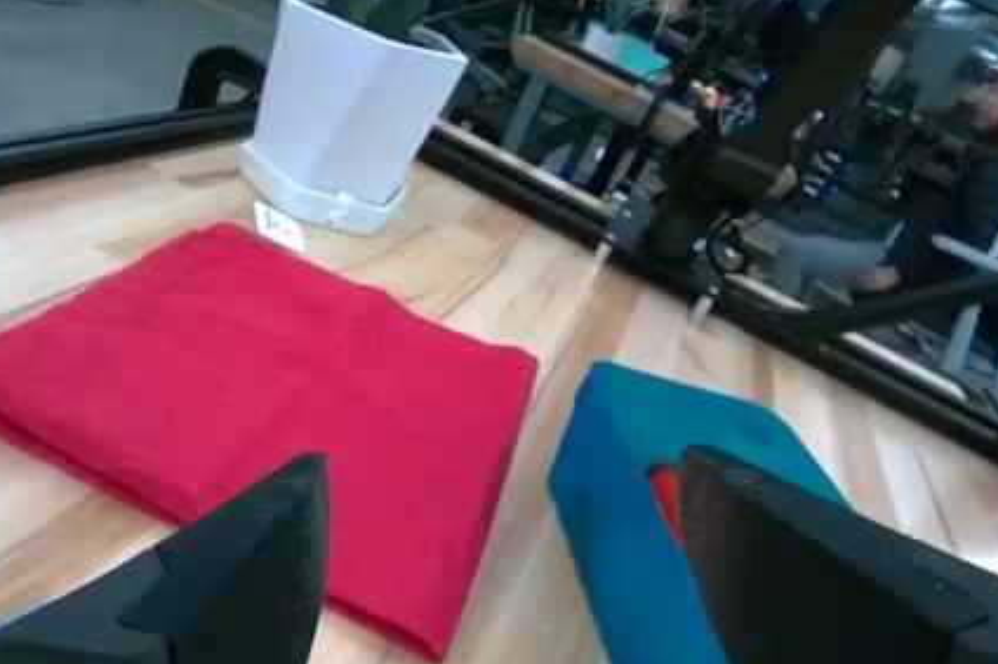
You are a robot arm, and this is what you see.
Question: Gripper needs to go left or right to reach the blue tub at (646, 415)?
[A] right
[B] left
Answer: A

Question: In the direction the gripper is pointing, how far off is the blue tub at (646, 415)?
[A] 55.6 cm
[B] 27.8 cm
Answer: B

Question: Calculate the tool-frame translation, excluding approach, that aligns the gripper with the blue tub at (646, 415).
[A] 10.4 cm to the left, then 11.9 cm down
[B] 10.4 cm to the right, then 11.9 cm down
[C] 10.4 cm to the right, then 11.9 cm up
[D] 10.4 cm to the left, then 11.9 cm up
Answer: B

